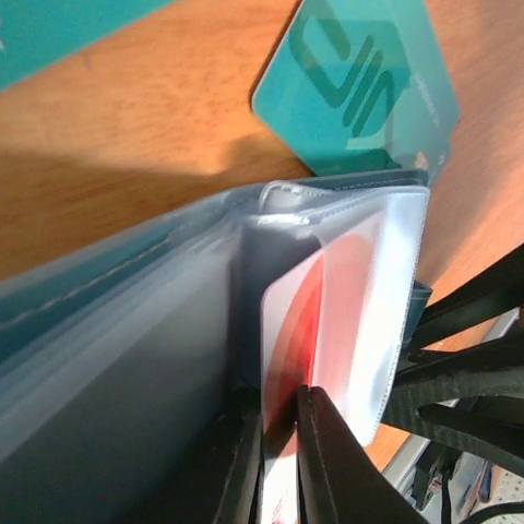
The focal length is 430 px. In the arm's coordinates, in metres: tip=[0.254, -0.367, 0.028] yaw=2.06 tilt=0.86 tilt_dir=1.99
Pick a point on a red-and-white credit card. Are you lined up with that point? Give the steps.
Red-and-white credit card: pixel (297, 317)
Going straight down, the gripper lands at: (279, 410)
Gap right in the image ~ 0.002 m
Gap up in the image ~ 0.026 m
Image right, in the arm's axes = (cos(yaw), sin(yaw)) = (cos(2.06), sin(2.06)) = (-0.470, 0.883)
Image up, in the arm's axes = (-sin(yaw), cos(yaw)) = (-0.883, -0.470)
Move = gap right * image right + gap up * image up = 0.002 * (-0.470, 0.883) + 0.026 * (-0.883, -0.470) = (-0.024, -0.010) m
Goal = tip + move = (0.254, -0.367) + (-0.024, -0.010) = (0.230, -0.377) m
Length of the move = sqrt((-0.024)**2 + (-0.010)**2) = 0.026 m
Lined up (within 0.02 m)? 0.026 >= 0.02, so no
